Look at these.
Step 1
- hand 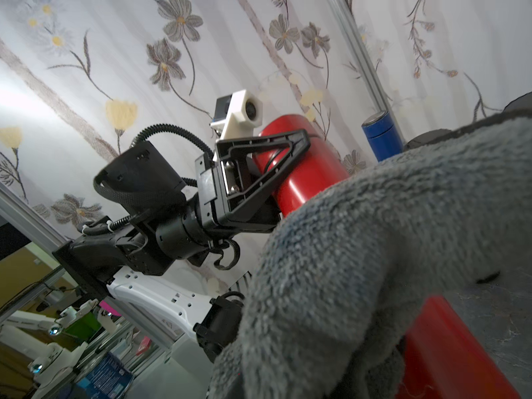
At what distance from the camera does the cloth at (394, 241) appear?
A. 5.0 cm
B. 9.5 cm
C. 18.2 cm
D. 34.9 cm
A
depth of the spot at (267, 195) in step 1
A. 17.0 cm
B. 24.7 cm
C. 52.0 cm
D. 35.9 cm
A
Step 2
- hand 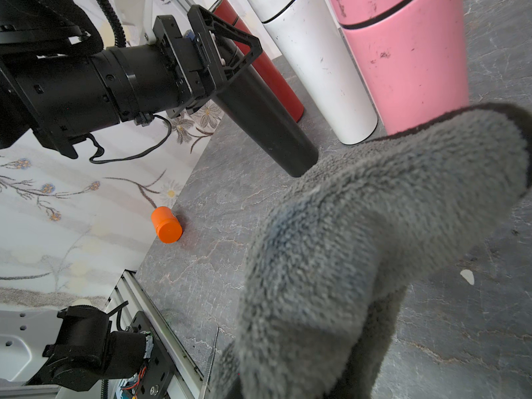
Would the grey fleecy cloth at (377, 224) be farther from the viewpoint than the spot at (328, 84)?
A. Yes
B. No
B
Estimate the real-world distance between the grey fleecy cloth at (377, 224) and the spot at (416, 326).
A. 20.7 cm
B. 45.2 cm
A
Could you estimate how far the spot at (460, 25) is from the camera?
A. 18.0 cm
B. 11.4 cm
B
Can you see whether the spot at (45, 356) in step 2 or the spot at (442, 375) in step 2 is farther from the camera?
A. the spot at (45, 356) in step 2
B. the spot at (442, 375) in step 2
A
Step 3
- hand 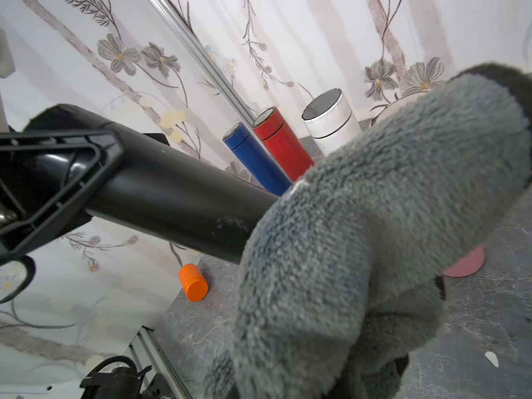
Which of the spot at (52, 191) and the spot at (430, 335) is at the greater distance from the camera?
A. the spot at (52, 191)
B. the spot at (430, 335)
A
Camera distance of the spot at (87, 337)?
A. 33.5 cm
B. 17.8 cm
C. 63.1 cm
C
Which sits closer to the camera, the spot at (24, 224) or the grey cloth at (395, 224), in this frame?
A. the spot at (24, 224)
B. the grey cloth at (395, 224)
B
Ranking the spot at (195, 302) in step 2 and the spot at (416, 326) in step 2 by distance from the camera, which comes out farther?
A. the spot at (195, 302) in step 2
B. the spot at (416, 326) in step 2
A
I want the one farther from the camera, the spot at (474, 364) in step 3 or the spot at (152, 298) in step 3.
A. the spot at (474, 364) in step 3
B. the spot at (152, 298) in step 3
B
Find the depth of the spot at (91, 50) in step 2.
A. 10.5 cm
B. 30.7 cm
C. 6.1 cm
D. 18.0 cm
D
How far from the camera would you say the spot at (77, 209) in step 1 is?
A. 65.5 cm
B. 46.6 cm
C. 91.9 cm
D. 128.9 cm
A
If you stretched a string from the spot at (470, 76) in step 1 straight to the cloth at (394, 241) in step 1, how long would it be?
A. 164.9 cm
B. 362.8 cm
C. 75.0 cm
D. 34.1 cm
C
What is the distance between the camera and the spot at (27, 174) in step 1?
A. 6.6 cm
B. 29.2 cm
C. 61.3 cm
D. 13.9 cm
C
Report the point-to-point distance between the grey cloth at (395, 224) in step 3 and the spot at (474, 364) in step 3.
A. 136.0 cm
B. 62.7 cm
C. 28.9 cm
C
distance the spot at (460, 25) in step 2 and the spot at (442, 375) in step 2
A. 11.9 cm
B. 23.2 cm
B
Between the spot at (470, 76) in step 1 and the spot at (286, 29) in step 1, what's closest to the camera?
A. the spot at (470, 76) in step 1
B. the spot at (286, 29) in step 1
A
